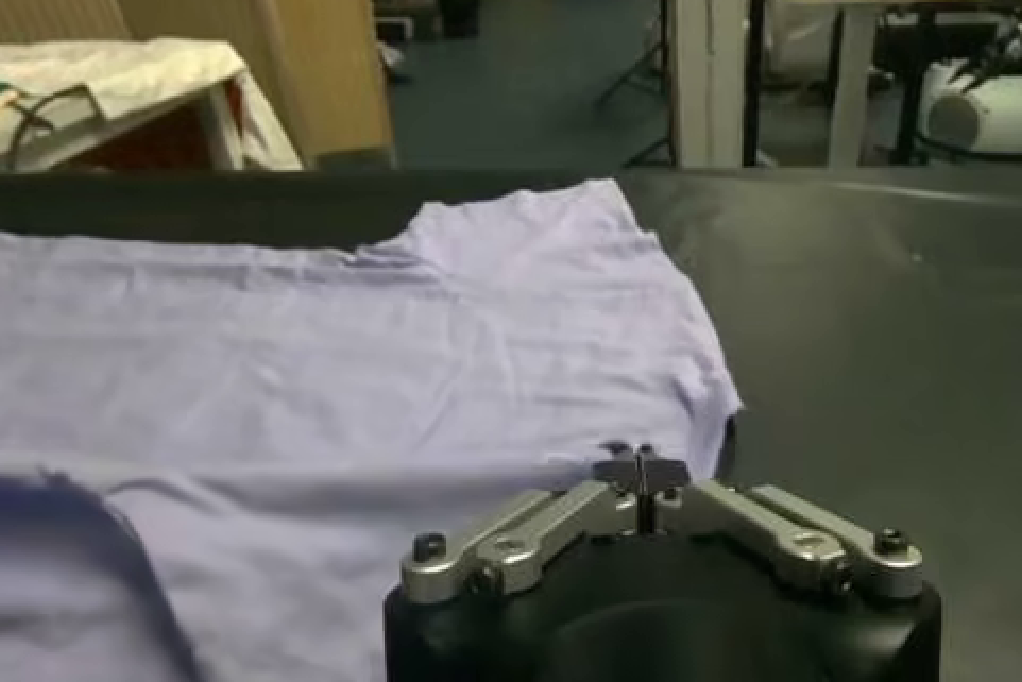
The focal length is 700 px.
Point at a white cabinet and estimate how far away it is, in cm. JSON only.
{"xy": [704, 30], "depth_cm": 117.2}
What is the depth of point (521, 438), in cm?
32.0
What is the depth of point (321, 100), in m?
2.546
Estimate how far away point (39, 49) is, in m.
1.137
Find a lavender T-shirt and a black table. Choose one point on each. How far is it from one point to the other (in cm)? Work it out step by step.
Lavender T-shirt: pixel (326, 379), depth ≈ 36.4 cm
Black table: pixel (982, 347), depth ≈ 36.2 cm
Gap across the image ≈ 34.2 cm
Depth gap = 36.4 − 36.2 = 0.2 cm
Total distance = √(gap across the image² + depth gap²) = √(34.2² + 0.2²) = 34.2 cm
